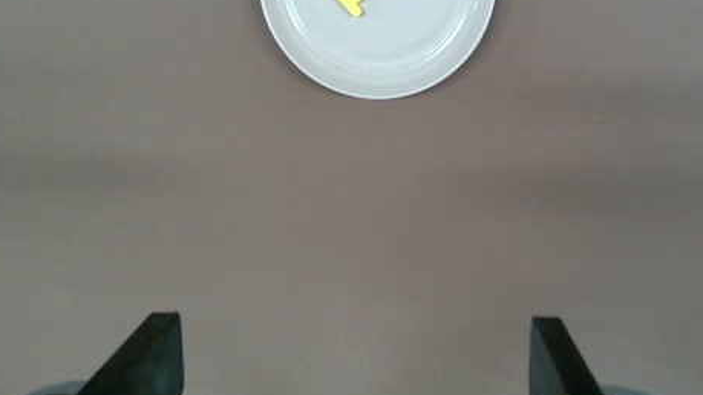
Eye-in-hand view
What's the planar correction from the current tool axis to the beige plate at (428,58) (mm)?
right 38 / up 66
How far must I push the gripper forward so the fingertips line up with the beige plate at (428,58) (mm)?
370
